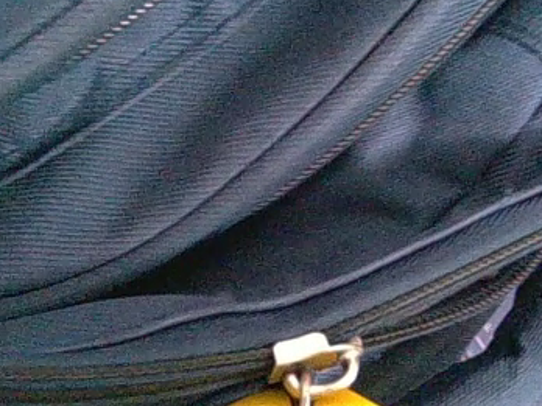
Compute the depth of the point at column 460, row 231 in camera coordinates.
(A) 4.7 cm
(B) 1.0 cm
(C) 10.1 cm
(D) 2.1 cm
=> (C) 10.1 cm
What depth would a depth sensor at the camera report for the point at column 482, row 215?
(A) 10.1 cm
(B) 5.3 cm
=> (A) 10.1 cm
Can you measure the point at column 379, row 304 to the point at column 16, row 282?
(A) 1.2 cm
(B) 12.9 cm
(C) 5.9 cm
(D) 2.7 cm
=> (C) 5.9 cm
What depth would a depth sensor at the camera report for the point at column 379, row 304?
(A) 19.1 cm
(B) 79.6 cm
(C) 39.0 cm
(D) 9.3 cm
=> (D) 9.3 cm
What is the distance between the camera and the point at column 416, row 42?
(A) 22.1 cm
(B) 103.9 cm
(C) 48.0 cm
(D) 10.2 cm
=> (D) 10.2 cm
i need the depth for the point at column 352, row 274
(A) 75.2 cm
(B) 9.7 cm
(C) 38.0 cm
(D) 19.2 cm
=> (B) 9.7 cm
